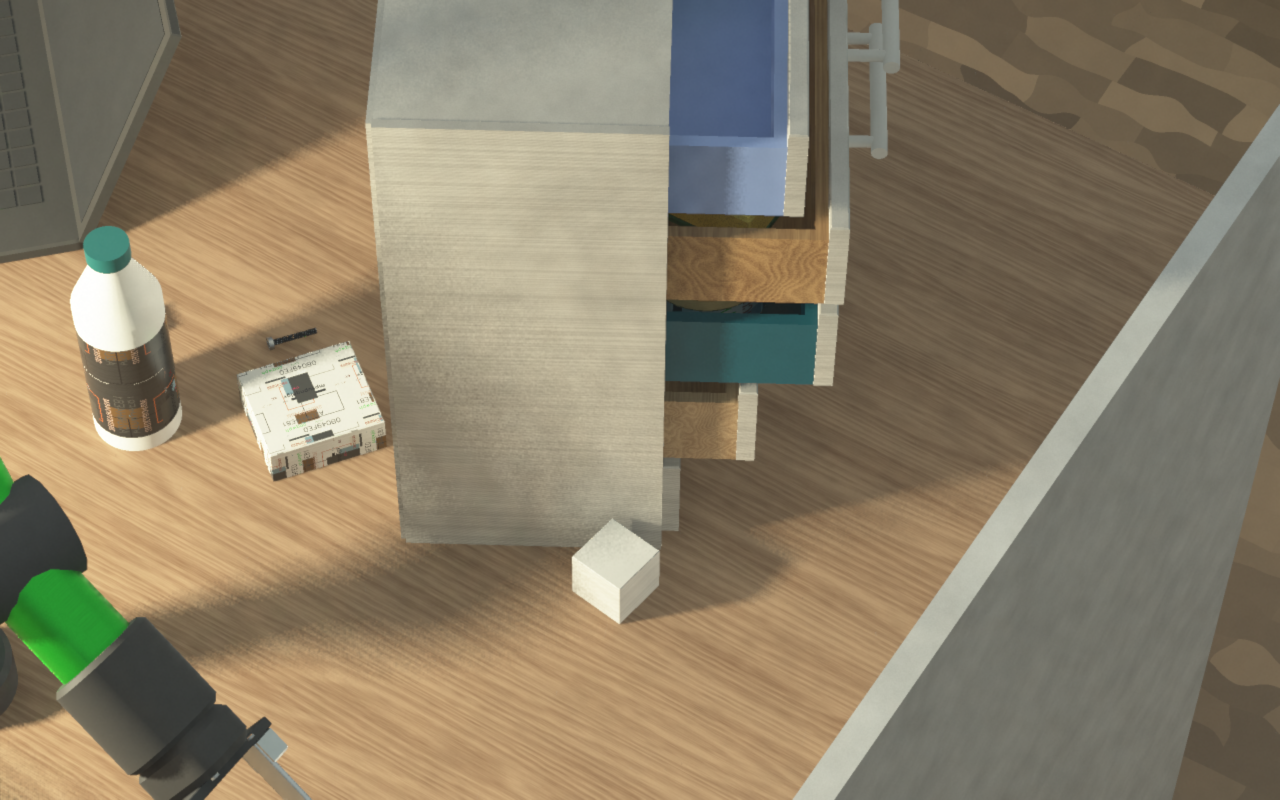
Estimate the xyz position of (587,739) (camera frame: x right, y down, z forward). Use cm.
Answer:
(-3.4, 22.0, 220.3)

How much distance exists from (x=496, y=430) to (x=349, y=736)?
8.69 inches

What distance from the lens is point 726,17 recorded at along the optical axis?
212.8cm

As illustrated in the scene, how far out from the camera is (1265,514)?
3.313m

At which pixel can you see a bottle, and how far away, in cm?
(125,345), 224.9 cm

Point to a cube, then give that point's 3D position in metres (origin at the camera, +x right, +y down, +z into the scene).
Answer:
[615, 571], at (-0.016, 0.113, 2.233)

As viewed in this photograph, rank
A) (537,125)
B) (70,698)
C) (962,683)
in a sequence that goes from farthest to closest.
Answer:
(962,683)
(537,125)
(70,698)

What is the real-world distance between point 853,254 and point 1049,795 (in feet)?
1.436

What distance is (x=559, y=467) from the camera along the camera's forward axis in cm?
222.3

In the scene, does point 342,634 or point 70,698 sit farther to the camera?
point 342,634

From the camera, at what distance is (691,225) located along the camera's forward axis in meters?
2.125

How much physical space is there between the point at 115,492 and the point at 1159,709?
952 mm

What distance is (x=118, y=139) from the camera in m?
2.380

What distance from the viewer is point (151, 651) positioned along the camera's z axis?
173.2cm

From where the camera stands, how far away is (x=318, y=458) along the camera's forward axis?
2.324 meters

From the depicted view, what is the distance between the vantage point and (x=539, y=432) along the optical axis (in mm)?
2193

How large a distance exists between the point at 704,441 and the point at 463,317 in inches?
8.08

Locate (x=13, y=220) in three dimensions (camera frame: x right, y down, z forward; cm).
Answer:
(-45.2, -13.0, 245.1)

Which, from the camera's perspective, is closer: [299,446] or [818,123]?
[818,123]
